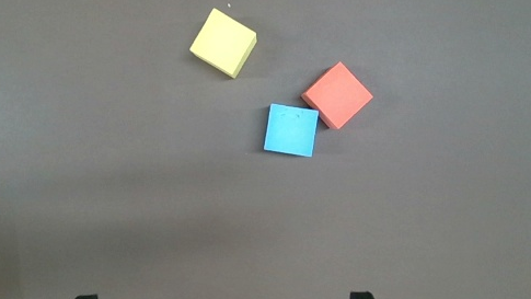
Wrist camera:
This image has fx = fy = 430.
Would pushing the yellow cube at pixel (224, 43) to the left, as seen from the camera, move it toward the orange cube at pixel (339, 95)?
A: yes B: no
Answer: B
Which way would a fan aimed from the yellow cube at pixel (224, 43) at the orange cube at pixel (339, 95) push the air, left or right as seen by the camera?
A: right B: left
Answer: A
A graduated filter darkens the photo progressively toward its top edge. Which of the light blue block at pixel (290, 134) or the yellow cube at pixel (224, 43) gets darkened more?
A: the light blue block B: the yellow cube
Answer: B
